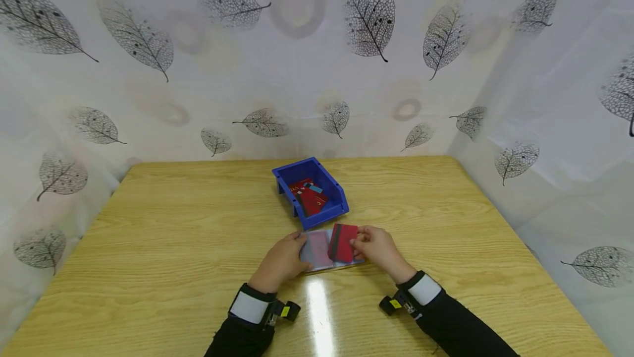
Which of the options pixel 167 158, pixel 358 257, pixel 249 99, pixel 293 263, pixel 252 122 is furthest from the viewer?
pixel 167 158

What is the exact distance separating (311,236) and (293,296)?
13.2cm

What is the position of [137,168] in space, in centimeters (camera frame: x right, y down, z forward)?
(-51.9, -3.2, 67.5)

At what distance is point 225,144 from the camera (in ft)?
2.136

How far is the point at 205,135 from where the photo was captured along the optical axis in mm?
621

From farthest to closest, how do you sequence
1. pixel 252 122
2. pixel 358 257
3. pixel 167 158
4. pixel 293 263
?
pixel 167 158 → pixel 252 122 → pixel 358 257 → pixel 293 263

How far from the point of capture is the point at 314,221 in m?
0.525

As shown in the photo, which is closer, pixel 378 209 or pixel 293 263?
pixel 293 263

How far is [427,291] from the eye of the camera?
14.73 inches

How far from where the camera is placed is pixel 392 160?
0.737 meters

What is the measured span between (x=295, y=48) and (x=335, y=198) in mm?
367

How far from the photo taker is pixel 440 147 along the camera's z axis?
73.5 centimetres

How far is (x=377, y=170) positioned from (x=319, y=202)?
0.733 ft

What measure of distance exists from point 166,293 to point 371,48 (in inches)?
26.11

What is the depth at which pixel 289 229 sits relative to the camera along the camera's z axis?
548 mm

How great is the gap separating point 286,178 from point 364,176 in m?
0.224

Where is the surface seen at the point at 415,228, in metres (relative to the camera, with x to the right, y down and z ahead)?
(0.234, 0.134, 0.563)

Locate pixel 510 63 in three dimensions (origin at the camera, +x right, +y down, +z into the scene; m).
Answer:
(0.427, -0.281, 0.518)

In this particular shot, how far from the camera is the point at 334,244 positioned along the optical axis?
19.79 inches

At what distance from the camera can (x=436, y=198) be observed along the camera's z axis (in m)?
0.637

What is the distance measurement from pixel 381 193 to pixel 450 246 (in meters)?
0.208

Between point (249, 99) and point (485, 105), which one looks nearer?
point (249, 99)
